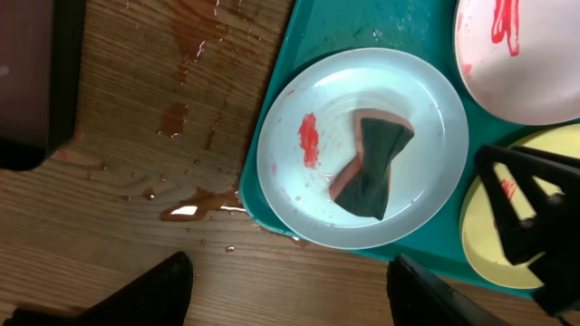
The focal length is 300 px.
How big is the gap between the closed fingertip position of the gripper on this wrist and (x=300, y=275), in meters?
0.249

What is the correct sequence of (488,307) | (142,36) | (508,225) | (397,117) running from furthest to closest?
(488,307) > (397,117) > (142,36) > (508,225)

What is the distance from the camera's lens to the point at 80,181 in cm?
27.4

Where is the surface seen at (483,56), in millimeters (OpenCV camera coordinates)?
(162, -91, 245)

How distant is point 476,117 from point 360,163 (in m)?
0.117

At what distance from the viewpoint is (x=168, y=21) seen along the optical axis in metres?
0.231

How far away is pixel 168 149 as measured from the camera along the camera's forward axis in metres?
0.268

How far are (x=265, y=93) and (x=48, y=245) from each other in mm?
269

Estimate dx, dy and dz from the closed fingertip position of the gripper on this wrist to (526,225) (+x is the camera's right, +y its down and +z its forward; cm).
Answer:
(14.6, 0.5, 8.5)

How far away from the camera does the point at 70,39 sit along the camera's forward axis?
21.5 cm

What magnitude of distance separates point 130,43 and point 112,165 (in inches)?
4.32

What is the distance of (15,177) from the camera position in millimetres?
269

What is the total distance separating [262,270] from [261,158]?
13.6 centimetres

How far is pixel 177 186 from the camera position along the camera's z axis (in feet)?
0.922

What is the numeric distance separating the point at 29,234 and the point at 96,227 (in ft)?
0.216

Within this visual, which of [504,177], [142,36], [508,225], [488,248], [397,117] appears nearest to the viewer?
[508,225]

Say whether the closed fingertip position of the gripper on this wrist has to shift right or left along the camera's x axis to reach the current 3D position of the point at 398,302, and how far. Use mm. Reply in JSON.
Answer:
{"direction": "right", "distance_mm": 33}

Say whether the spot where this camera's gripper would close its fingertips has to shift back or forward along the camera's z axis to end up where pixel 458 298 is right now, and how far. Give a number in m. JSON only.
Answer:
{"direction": "back", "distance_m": 0.030}

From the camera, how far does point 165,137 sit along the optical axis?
263 millimetres

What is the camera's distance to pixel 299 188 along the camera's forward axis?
0.284 m

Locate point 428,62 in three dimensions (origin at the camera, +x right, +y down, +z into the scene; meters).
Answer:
(0.108, -0.080, 0.231)

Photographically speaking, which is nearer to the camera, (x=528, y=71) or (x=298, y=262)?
(x=528, y=71)

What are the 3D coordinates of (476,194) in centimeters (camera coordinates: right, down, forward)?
(18.2, 3.0, 28.8)

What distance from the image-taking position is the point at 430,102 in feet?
0.847

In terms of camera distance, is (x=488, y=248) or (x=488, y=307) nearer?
(x=488, y=248)

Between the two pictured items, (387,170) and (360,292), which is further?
(360,292)

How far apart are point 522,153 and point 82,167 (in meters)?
0.361
